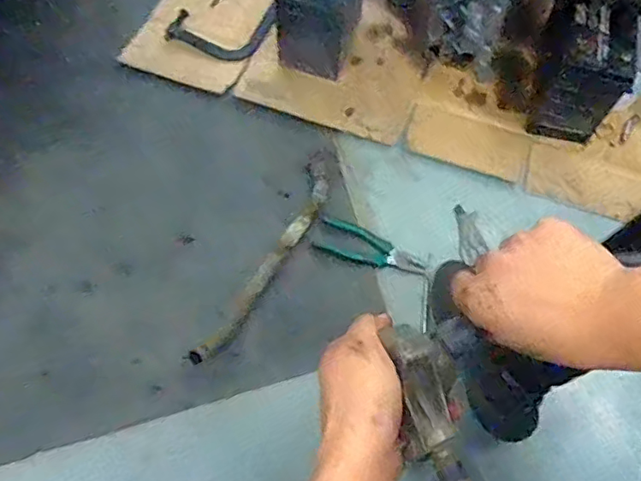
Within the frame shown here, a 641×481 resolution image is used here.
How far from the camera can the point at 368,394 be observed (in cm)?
34.8

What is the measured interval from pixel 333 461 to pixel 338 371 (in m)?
0.06

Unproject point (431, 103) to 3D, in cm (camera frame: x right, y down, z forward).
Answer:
(22.0, -27.0, 108.3)

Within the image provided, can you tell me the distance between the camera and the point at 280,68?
3.612 feet

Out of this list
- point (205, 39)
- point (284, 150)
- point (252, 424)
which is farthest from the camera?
point (205, 39)

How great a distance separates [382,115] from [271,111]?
0.22 metres

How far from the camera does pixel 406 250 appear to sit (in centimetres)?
95.4

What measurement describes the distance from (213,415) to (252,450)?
86 mm

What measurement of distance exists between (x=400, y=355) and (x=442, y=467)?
7.5cm

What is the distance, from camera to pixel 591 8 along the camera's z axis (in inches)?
34.62

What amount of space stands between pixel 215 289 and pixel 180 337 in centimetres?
9.7

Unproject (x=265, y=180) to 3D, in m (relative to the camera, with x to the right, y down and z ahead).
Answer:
(-0.099, -0.110, 1.023)

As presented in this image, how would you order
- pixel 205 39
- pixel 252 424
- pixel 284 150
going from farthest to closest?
pixel 205 39, pixel 284 150, pixel 252 424

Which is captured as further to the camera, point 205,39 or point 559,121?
point 205,39

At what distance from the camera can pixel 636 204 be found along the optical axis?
971 millimetres

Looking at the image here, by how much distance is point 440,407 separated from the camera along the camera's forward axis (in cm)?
36.0

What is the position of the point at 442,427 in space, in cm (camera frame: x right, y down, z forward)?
(7.9, 12.2, 35.7)

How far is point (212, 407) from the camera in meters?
0.94

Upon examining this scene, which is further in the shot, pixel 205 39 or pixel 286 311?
pixel 205 39

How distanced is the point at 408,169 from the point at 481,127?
171 millimetres

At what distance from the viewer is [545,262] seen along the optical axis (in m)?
0.35

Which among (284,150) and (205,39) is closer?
(284,150)

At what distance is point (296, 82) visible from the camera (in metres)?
1.10
